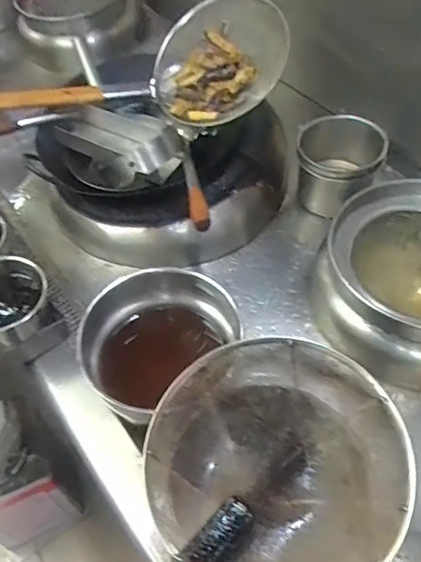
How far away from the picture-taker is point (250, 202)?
107.8cm

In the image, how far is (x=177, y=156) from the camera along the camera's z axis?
3.321ft

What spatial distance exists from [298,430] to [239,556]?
0.162m

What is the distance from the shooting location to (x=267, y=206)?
1111 millimetres

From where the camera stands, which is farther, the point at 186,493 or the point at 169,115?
the point at 169,115

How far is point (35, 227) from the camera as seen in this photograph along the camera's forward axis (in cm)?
118.6

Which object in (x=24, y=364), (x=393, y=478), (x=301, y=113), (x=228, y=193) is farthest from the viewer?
(x=301, y=113)

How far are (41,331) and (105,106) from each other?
0.537 meters

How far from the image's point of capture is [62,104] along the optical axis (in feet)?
3.622

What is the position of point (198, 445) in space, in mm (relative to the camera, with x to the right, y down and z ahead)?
(-14, 201, 627)

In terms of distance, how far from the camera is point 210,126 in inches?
42.26

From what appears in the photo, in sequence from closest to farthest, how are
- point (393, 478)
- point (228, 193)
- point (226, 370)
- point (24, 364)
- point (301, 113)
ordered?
point (393, 478)
point (226, 370)
point (24, 364)
point (228, 193)
point (301, 113)

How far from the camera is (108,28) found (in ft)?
5.097

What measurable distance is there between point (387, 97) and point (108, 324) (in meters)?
0.829

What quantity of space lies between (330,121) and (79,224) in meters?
0.569

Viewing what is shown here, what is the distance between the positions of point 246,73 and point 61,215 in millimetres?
497

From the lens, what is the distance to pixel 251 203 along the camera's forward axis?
1081 millimetres

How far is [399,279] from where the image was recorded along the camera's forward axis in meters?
0.960

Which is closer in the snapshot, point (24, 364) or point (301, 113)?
point (24, 364)

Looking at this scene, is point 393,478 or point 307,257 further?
point 307,257

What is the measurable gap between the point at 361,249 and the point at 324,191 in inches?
8.30

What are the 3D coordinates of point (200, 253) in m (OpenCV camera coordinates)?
(-0.020, -0.055, 1.060)

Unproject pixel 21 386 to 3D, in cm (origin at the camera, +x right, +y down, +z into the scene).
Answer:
(-32.0, 17.8, 86.0)
